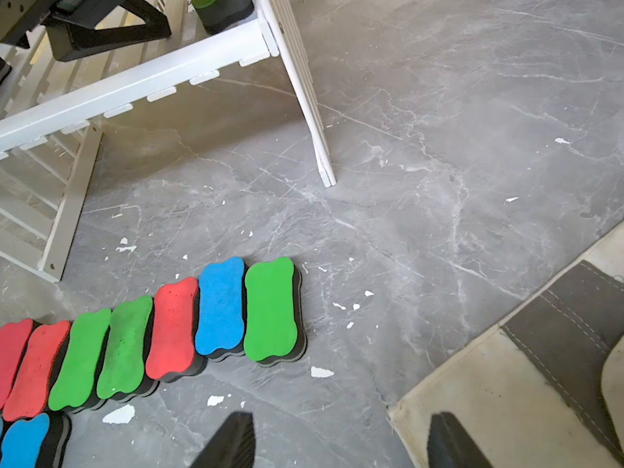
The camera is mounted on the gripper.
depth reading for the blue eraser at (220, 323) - 26.1 centimetres.
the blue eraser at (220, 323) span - 6.7 centimetres.
